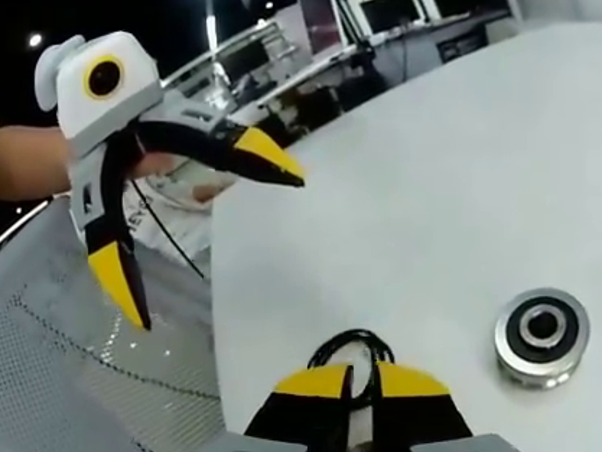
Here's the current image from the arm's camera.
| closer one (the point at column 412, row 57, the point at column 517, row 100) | The point at column 517, row 100. |
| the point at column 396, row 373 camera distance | 9.4 cm. |
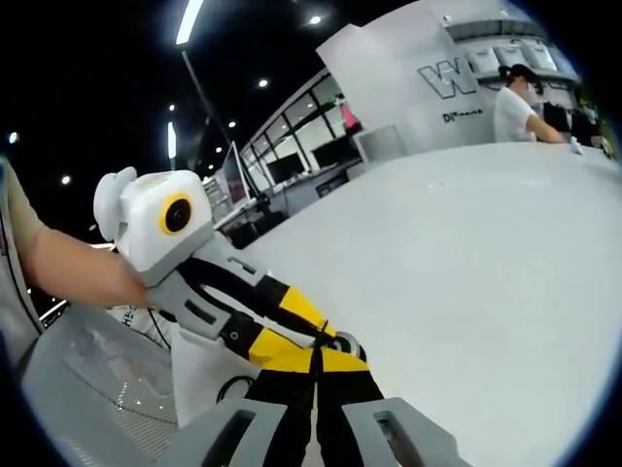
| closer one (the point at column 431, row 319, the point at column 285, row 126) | The point at column 431, row 319. |
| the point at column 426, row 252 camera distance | 21.4 cm. |
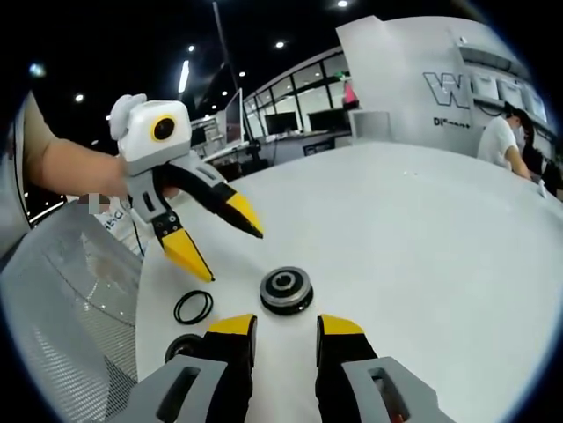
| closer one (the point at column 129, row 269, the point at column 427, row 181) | The point at column 129, row 269. |
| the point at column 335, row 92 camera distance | 264.2 cm. |
